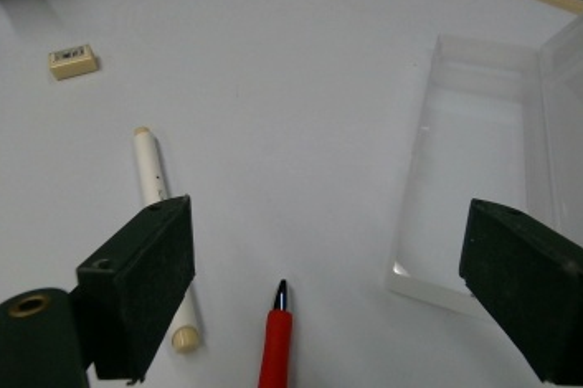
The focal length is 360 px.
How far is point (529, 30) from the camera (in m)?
0.312
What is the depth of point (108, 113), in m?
0.261
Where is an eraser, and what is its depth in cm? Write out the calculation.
Pixel: (71, 61)
Endpoints: (49, 68), (94, 56)
Apparent size = √((94 − 49)² + (68 − 56)²) = 47 px
Physical size ≈ 3.4 cm
Distance = focal length × physical size ÷ apparent size = 360 × 3.4 ÷ 47 = 26.0 cm
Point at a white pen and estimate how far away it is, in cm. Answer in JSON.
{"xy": [184, 332], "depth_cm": 15.5}
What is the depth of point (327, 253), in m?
0.187
